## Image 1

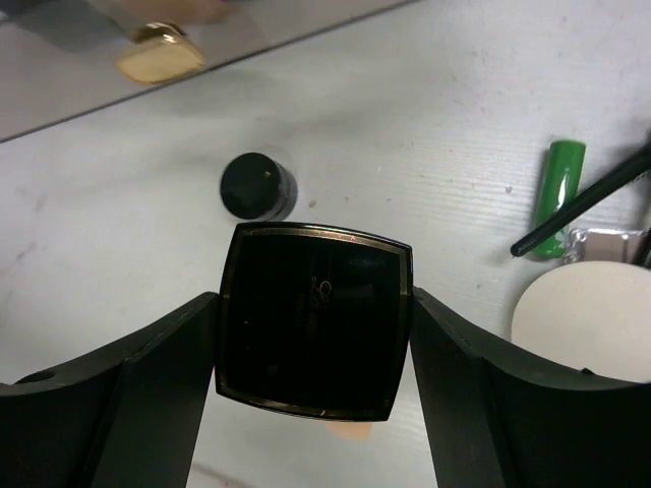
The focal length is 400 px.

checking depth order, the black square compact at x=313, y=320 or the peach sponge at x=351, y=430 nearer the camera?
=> black square compact
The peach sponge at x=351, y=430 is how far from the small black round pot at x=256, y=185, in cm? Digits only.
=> 17.5
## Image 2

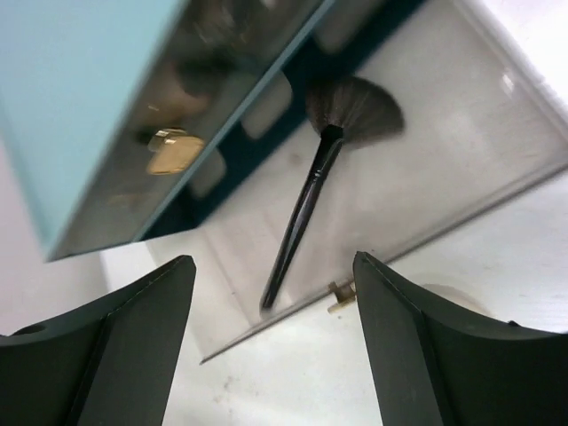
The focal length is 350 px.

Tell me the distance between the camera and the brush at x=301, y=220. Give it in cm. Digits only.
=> 30.0
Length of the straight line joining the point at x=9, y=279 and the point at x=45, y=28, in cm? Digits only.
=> 49.1
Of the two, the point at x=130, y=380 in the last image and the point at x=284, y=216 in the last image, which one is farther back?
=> point at x=284, y=216 in the last image
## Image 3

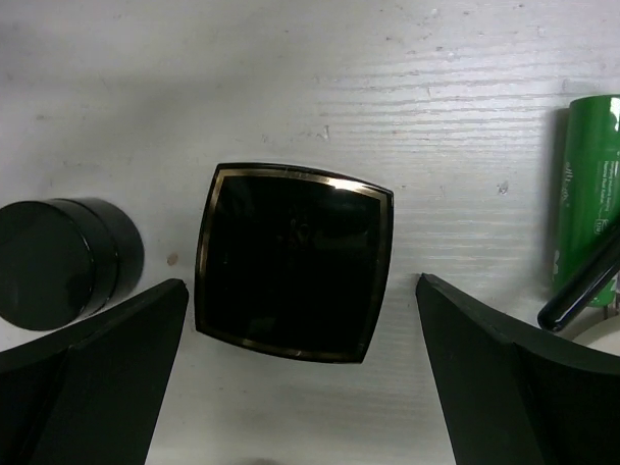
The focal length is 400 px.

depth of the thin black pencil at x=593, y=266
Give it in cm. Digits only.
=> 12.0
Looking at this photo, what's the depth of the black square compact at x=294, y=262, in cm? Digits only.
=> 13.9
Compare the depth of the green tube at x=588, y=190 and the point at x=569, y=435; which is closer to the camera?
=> point at x=569, y=435
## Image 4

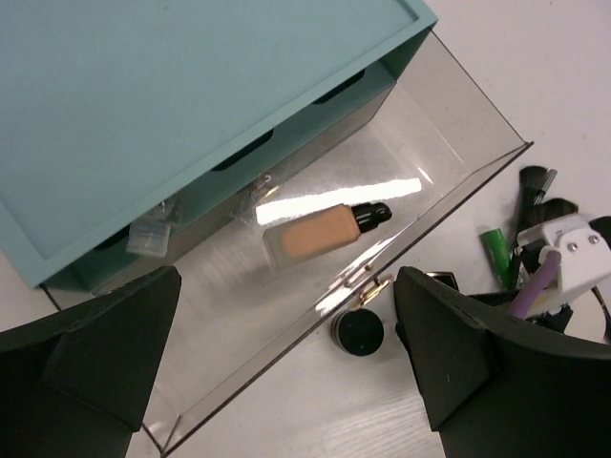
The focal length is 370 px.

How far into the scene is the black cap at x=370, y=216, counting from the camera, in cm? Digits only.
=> 29.3
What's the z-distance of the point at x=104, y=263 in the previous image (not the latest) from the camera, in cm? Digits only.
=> 13.8
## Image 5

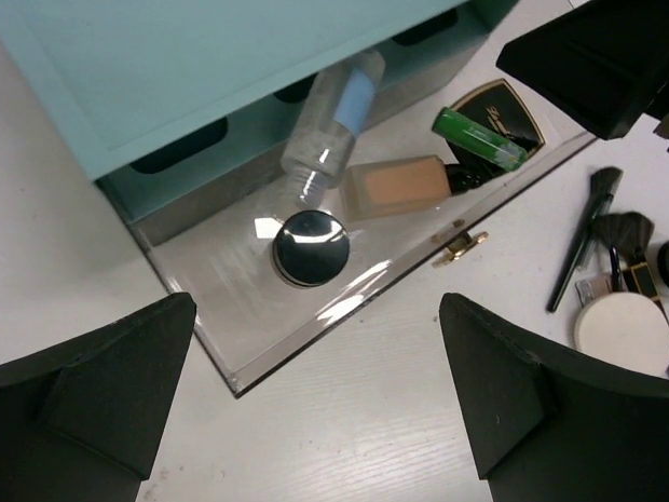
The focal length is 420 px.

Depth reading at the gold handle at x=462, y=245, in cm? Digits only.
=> 26.7
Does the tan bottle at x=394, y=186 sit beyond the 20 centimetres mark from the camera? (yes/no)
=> Yes
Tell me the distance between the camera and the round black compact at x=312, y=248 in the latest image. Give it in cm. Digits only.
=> 25.1
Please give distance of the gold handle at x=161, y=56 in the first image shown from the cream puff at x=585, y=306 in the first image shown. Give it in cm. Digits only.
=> 26.3
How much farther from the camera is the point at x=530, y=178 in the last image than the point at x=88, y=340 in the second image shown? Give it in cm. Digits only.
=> 37.1
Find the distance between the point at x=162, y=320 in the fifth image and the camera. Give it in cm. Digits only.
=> 12.1
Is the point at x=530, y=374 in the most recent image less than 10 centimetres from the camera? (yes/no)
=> Yes
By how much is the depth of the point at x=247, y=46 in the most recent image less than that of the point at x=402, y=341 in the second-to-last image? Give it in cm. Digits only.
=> 16.1
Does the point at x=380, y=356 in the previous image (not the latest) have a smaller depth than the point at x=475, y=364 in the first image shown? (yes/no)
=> No
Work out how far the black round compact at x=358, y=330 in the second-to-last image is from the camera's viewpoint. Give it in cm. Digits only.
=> 35.4
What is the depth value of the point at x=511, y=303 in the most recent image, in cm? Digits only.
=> 40.9
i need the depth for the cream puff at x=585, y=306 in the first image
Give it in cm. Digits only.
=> 23.4
